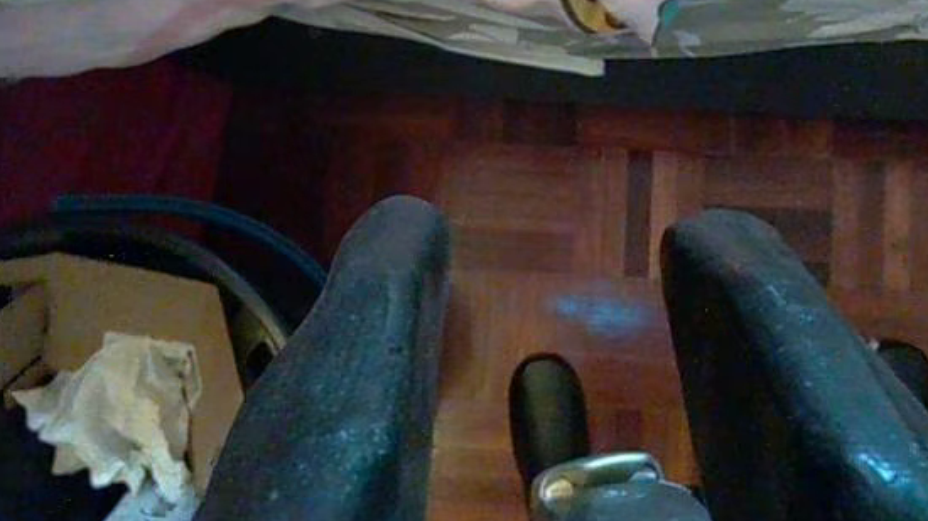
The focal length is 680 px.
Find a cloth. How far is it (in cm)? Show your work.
Location: (115, 415)
Opposite edges: (93, 486), (116, 334)
Span in pixels = sqrt((116 - 93)^2 + (486 - 334)^2) = 154 px
True span ≈ 11.4 cm
Depth = focal length * true span / span in pixels = 680 * 11.4 / 154 = 50.3 cm
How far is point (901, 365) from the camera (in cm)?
64.2
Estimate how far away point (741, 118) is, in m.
0.68
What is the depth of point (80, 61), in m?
0.33
